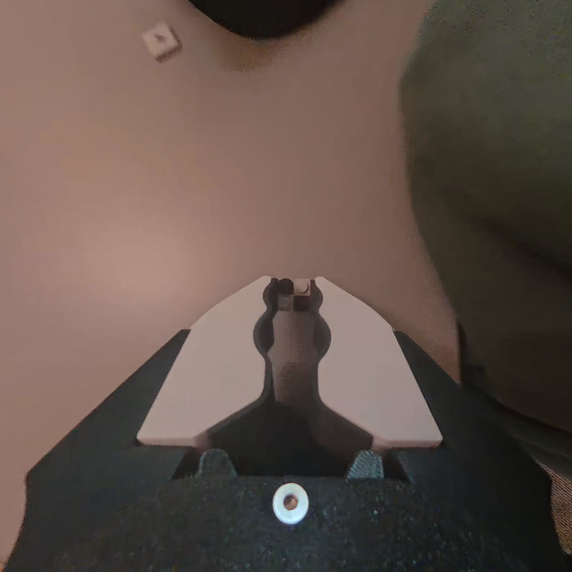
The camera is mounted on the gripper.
- Is it more than 31cm from the camera to the small white square tile located at column 161, row 41? Format: JSON
- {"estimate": false}
- Which is closer to the camera if you compare the grey table located at column 136, row 187 and the green sleeve located at column 531, row 180? Format: JSON
- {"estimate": "green sleeve"}
- Work out how far the spot at column 459, row 49 is from the camera's viewpoint. Measure in cm. Format: JSON
- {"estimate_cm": 11}
- Depth of the spot at column 57, row 228 from the viewer in cm? Format: JSON
- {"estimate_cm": 18}
- In this picture, how far from the camera is the spot at column 11, row 200 in cm? Format: JSON
- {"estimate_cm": 19}
- Am I right that the spot at column 163, row 40 is closer to the camera than the spot at column 335, row 282, or not? Format: JSON
- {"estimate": false}
- What's the as-the-crow-flies distance from the grey table located at column 136, row 187 to the green sleeve located at column 531, row 180 in cm? Format: JSON
- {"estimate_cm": 19}
- From the small white square tile located at column 161, row 41, how far is the spot at column 242, row 73 in cm? Format: JSON
- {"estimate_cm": 5}
